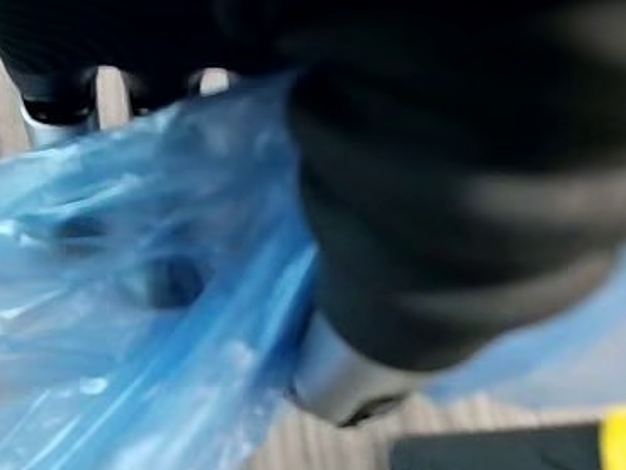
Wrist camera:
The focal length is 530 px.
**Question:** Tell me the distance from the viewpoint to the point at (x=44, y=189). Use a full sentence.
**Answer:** The range from the camera to the point at (x=44, y=189) is 0.125 m.

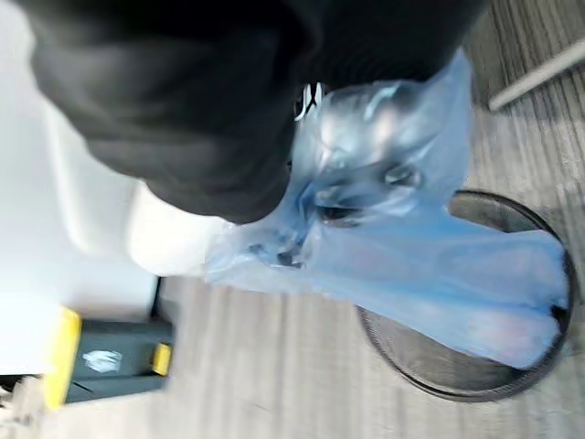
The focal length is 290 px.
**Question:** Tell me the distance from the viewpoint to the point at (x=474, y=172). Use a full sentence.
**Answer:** The range from the camera to the point at (x=474, y=172) is 0.506 m.

